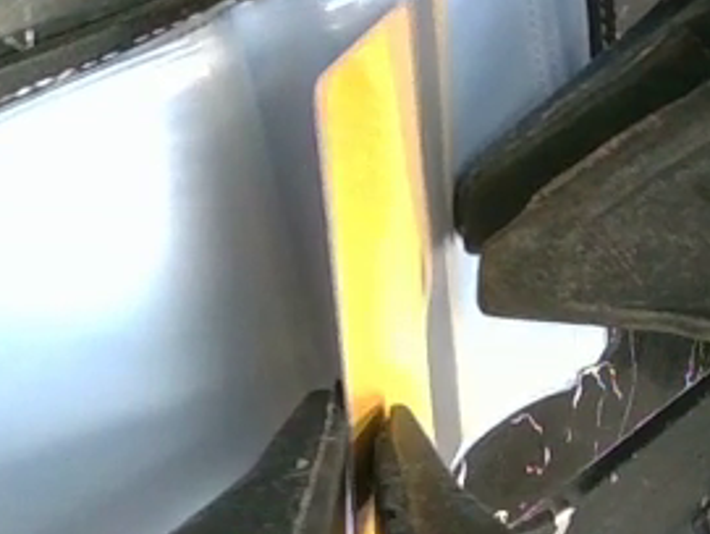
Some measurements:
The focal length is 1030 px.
1. What's the camera's distance to pixel (218, 40), in inches? Leave out the unit.
5.2
2. What's the as-the-crow-flies distance from pixel (161, 234) to pixel (218, 40), in inches? Leave out the unit.
1.0
3. How far into the scene is pixel (672, 184), counting from the camera, in inches? Leave out the unit.
5.6
4. Along the viewing direction, how far away is pixel (32, 409), in inches? Leave out the unit.
4.9
5. Depth reading at pixel (315, 441), in inches? Leave out the unit.
4.9
6. Pixel (690, 142) — depth, in inches? Leave out the unit.
5.5
7. I'd like the distance from the camera to pixel (402, 417). [inches] Leave out the unit.
5.3
8. Give the depth of pixel (161, 234) relative to the camera. [inches] Leave out the unit.
5.2
